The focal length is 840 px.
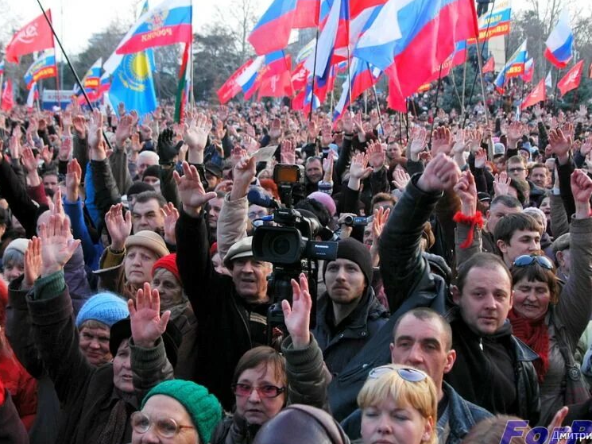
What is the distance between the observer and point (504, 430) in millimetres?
2315

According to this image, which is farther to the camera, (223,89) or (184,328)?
(223,89)

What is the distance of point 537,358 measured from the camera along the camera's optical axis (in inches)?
133

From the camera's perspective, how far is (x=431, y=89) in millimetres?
34830

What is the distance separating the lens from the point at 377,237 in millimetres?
4426

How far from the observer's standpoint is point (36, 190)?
6.60 meters

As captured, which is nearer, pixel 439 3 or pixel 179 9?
pixel 439 3

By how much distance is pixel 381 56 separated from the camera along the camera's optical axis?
374 inches

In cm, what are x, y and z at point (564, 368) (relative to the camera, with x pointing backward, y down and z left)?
(-355, 62, -114)

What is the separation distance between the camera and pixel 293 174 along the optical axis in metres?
3.63

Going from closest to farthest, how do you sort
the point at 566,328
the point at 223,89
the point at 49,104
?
the point at 566,328 < the point at 223,89 < the point at 49,104

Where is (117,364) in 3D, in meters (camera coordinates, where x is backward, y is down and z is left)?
(-3.25, 0.55, 0.68)

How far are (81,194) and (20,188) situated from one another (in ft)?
2.76

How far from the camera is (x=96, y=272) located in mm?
4648

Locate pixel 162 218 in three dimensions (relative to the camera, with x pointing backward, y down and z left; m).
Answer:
(-5.38, -0.02, 0.85)

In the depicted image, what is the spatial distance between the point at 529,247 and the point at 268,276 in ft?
5.32

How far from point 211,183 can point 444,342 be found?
4681 millimetres

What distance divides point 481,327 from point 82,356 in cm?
159

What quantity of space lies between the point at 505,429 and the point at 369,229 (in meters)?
3.12

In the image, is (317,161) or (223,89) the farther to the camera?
(223,89)

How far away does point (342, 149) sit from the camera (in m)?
9.24

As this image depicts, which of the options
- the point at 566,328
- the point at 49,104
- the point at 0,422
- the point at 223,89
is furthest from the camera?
the point at 49,104

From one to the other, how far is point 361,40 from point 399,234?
22.6 ft
